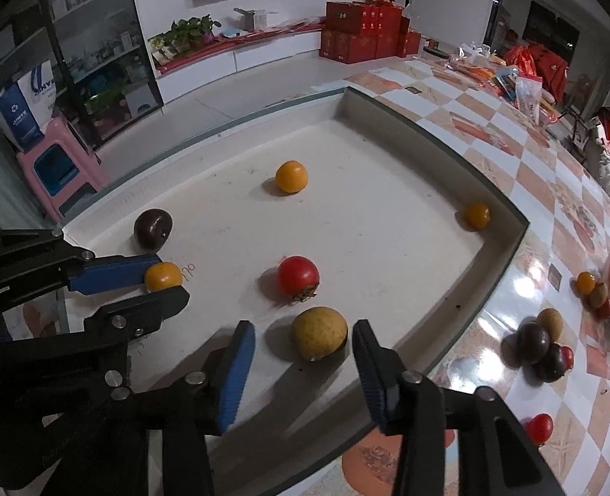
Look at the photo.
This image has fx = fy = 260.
What's the distance to the point at (x=168, y=396) from the camera position, in inches? Leave out the unit. 2.6
What's the distance to the yellowish fruit located at (x=319, y=332) from the camera position, in inches? Leave out the unit. 4.2
What's the distance to the tomato located at (x=298, y=276) from the camera position, in inches? Leave out the unit. 5.0
What's the distance to the checkered tabletop located at (x=501, y=295) from the camera position, in inches? Leave out the unit. 5.9
